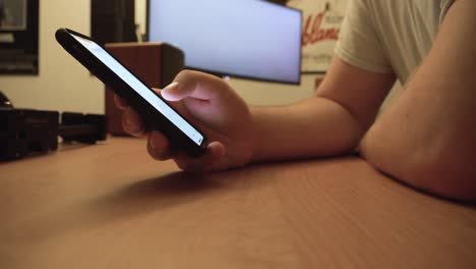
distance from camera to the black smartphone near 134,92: 39cm.
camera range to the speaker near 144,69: 85cm.
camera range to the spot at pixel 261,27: 106cm.
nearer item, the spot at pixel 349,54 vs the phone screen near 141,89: The phone screen near 141,89.
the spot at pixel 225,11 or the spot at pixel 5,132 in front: The spot at pixel 5,132.
